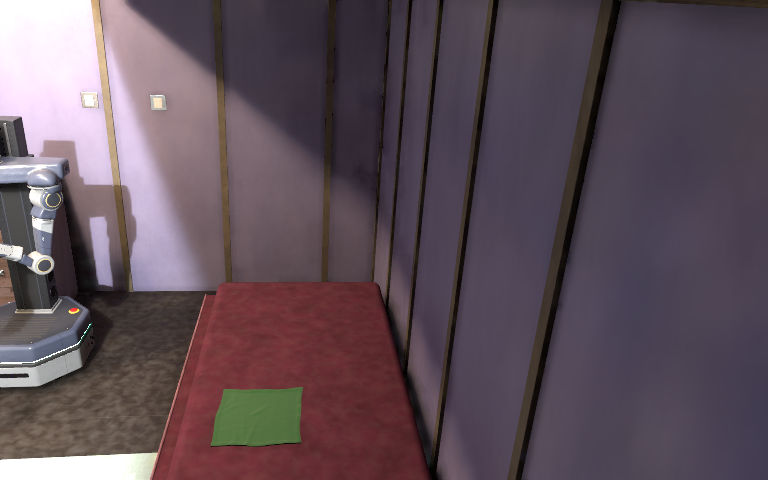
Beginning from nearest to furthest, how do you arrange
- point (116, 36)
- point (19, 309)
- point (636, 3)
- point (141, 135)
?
point (636, 3) < point (19, 309) < point (116, 36) < point (141, 135)

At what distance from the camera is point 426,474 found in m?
1.92

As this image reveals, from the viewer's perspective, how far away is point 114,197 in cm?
343.6

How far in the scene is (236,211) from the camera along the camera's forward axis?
3570mm

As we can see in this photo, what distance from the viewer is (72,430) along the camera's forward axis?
2.54 metres

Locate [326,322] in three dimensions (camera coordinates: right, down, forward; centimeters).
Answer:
(-27.0, 38.8, 274.1)

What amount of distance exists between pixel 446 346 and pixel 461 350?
0.12m

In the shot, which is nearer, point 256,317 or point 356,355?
point 356,355

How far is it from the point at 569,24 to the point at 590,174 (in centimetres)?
30.1

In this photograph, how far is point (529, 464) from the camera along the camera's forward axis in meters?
1.26

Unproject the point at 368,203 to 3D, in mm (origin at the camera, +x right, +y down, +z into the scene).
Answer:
(-97, -229, 3664)

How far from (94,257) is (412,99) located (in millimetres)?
2260

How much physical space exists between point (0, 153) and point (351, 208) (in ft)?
6.08

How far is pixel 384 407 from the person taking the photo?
7.250 feet

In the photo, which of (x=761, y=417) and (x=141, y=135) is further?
(x=141, y=135)

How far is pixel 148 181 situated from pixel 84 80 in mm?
632

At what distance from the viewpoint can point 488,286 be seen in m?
1.54

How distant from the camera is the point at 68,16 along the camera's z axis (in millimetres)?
3029

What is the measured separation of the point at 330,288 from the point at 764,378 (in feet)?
8.27

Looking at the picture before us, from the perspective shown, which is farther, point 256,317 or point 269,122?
point 269,122

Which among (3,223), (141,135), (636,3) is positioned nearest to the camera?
(636,3)

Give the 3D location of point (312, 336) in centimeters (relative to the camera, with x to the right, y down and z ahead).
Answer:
(-32.2, 43.4, 262.4)

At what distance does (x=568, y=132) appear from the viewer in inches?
42.97
